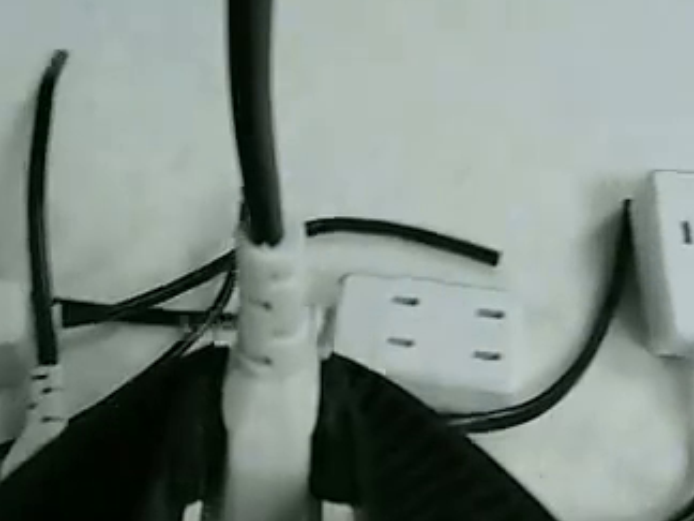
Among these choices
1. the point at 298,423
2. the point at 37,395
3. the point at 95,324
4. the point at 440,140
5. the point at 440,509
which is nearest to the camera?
the point at 440,509

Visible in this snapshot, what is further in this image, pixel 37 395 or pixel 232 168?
pixel 232 168

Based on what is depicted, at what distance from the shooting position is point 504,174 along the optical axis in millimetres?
291

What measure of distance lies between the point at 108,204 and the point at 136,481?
0.191 meters

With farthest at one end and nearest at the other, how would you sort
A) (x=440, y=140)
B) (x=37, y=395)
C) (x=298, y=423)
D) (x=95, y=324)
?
(x=440, y=140)
(x=95, y=324)
(x=37, y=395)
(x=298, y=423)

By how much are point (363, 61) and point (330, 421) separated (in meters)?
0.205

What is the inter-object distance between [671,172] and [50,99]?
7.21 inches

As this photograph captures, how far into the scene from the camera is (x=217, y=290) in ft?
0.888

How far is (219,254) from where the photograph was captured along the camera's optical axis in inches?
10.90

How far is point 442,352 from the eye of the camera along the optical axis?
0.793 feet

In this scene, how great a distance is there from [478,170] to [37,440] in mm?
146

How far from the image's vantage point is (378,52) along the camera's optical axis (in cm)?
31.4

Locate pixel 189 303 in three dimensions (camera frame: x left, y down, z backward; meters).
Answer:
(0.044, 0.012, -0.268)

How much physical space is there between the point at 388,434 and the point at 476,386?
0.406ft

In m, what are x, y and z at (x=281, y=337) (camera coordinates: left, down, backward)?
(0.008, 0.010, -0.124)

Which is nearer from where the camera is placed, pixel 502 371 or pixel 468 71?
pixel 502 371

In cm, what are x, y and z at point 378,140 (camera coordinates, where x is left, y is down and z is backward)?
(-0.9, -3.7, -29.7)

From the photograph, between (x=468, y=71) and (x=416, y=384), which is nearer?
(x=416, y=384)

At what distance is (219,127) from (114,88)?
3.8 centimetres

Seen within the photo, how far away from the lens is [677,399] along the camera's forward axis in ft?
0.847

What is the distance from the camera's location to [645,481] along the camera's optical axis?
24.8 centimetres

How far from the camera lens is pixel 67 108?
30.3cm

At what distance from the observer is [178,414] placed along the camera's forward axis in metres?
0.118
